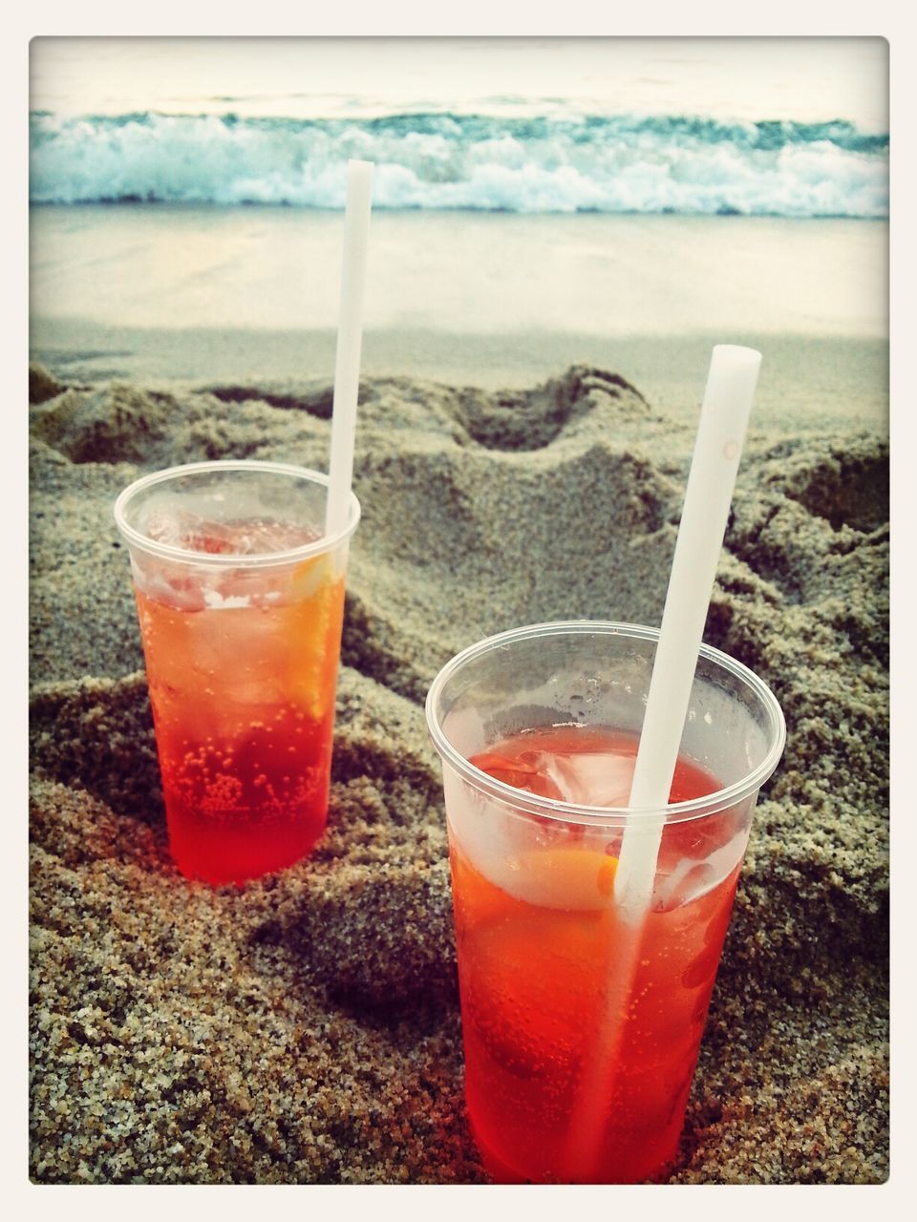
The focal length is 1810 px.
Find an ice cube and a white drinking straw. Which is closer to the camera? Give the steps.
Ice cube: pixel (589, 776), depth ~ 47.4 cm
White drinking straw: pixel (665, 718), depth ~ 42.2 cm
Depths: 42.2 < 47.4
Closer to the camera: white drinking straw
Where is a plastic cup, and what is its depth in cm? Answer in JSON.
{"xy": [568, 890], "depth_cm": 44.0}
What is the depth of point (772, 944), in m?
0.54
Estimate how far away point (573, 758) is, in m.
0.48
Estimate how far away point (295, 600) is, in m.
0.55
